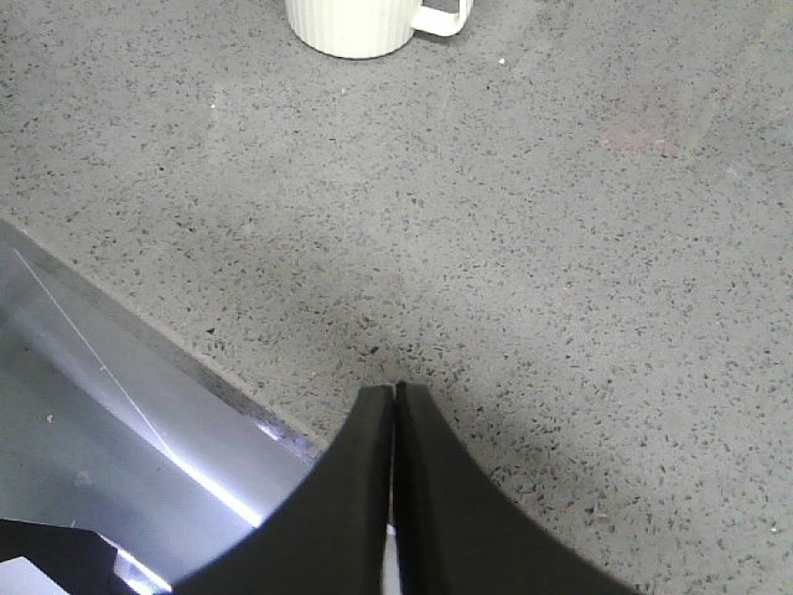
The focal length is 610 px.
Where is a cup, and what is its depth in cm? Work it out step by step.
Position in the image: (340, 27)
Edge pixels: (293, 29), (460, 29)
Size in the image = 460 - 293 = 167 px
True size ~ 9.0 cm
Depth = focal length * true size / size in the image = 610 * 9.0 / 167 = 32.9 cm
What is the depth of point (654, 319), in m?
0.262
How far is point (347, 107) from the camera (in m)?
0.315
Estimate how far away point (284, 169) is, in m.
0.290
